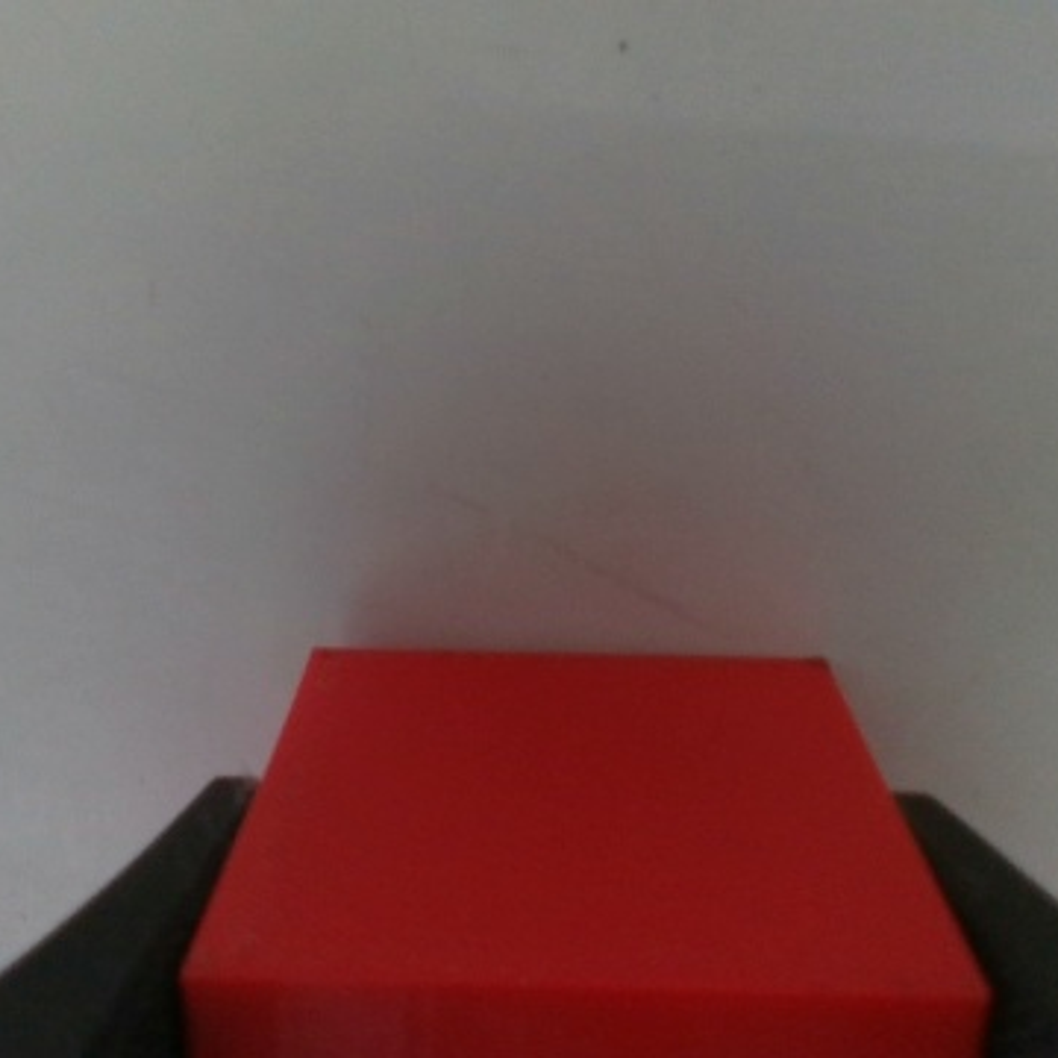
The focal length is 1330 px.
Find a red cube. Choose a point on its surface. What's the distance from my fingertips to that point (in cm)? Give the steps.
Where the fingertips would meet: pixel (565, 882), depth ≈ 11.9 cm
Red cube: pixel (580, 862), depth ≈ 9.6 cm
Forward = object depth - fingertip depth = 9.6 - 11.9 = -2.3 cm
Right of the fingertips ≈ 0.0 cm
Down from the fingertips ≈ -0.8 cm
Total distance = √(forward² + right² + down²) = √((-2.3)² + 0.0² + (-0.8)²) = 2.4 cm
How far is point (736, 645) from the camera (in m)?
0.131
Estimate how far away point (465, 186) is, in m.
0.120
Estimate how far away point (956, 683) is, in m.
0.129
